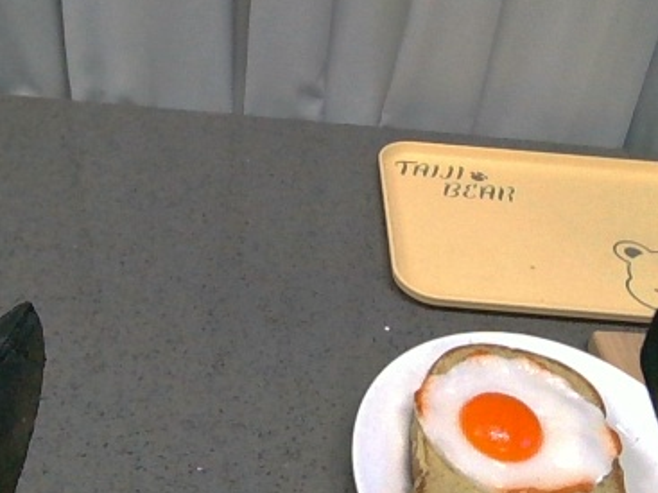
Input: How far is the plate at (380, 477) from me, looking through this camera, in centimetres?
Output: The camera is 37.6 centimetres from the plate at (380, 477).
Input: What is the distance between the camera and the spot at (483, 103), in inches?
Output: Its depth is about 28.9 inches.
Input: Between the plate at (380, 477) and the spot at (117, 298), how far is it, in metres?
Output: Straight line: 0.231 metres.
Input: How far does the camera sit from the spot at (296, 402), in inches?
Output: I'd estimate 17.4 inches.
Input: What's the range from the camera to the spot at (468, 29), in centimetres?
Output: Depth: 67.6 centimetres.
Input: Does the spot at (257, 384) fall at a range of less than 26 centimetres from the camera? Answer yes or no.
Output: no
